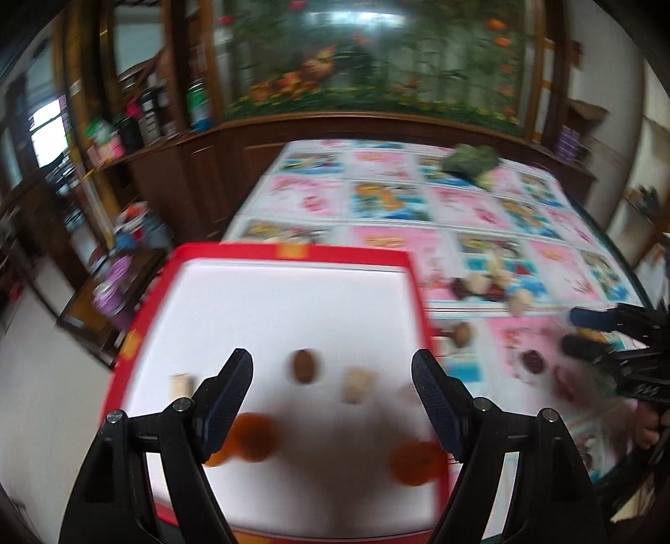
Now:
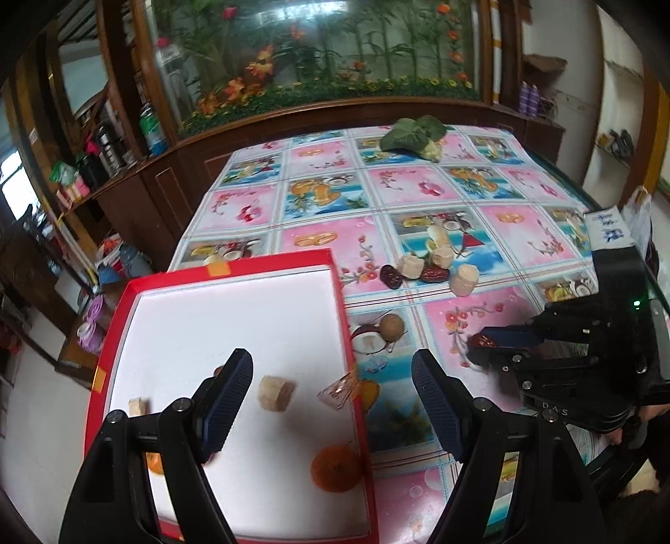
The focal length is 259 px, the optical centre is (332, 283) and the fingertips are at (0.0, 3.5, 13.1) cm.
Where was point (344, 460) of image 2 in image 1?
[432, 454]
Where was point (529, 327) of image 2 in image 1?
[568, 353]
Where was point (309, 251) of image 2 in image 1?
[389, 251]
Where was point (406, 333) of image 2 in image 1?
[471, 342]
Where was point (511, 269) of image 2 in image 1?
[553, 300]
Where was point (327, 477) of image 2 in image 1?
[410, 470]
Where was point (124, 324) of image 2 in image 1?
[167, 291]
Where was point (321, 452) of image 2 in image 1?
[404, 446]
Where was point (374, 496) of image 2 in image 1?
[449, 489]
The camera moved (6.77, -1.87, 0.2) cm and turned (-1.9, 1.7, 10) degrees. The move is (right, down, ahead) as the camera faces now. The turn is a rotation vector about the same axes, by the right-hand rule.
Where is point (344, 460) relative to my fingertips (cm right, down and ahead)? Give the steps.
Same point in image 1: (432, 454)
Lens distortion: too large to triangulate
Estimated depth ≈ 13.4 cm
Right of the camera ≈ 0.8 cm
Down from the camera ≈ 11.1 cm
Offset = (right, down, depth) - fingertips = (0.8, 11.1, 13.4) - (0.0, 3.5, 13.1) = (0.8, 7.6, 0.3) cm
Between the fingers? no
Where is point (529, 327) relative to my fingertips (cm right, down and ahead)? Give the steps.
Same point in image 1: (568, 353)
Lens distortion: too large to triangulate
Estimated depth ≈ 16.1 cm
Right of the camera ≈ 15.9 cm
Down from the camera ≈ 3.6 cm
Offset = (right, down, depth) - fingertips = (15.9, 3.6, 16.1) - (0.0, 3.5, 13.1) = (15.9, 0.1, 3.0) cm
Between the fingers? no
